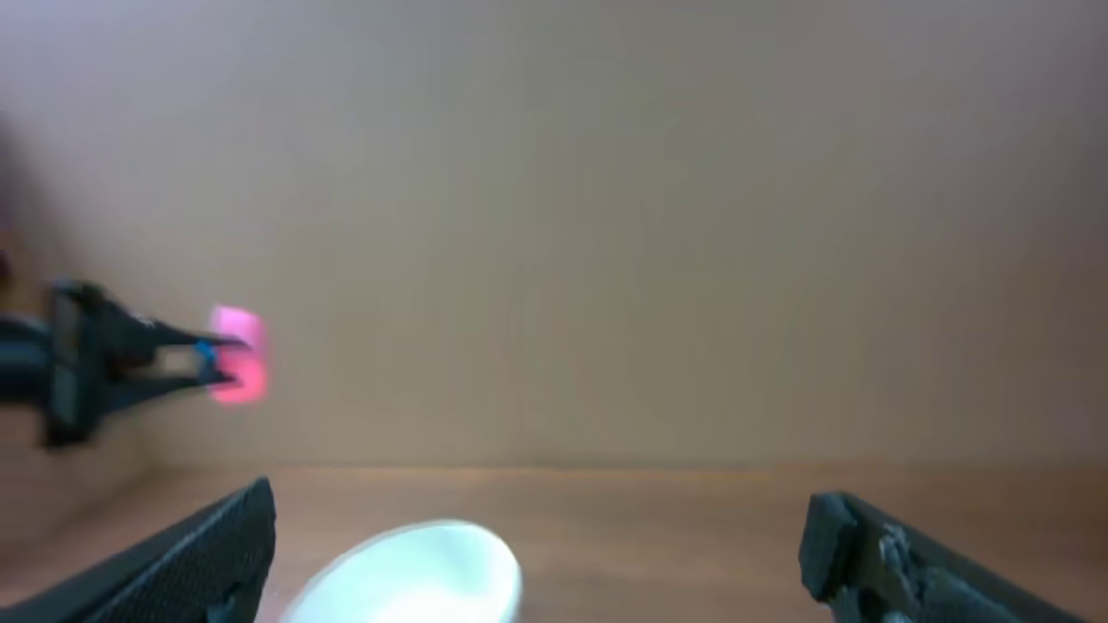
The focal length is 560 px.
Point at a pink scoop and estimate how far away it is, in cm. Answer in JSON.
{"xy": [236, 322], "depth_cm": 42.0}
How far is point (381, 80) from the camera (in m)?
0.622
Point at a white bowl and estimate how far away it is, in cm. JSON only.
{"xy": [433, 571], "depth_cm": 46.2}
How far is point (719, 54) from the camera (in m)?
0.508
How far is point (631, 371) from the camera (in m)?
0.644
